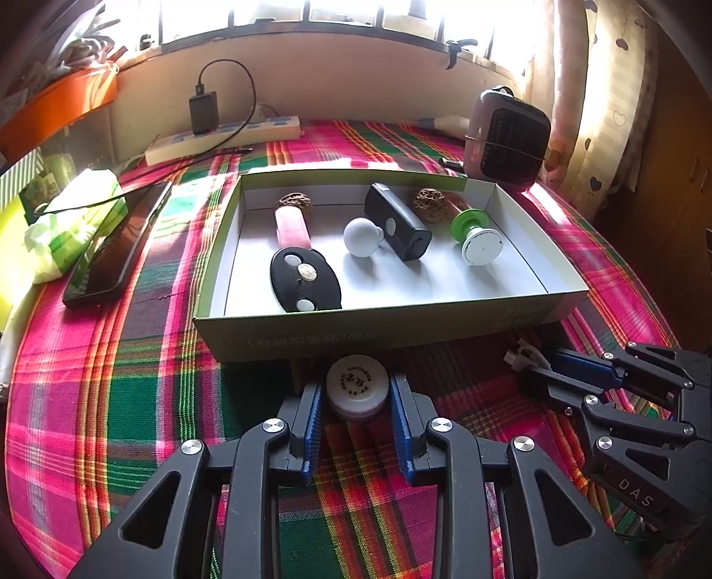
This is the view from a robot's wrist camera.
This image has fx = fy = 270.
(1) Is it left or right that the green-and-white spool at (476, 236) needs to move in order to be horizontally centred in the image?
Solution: left
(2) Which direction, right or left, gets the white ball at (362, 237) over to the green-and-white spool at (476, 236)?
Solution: right
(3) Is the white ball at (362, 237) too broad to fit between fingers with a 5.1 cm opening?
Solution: no
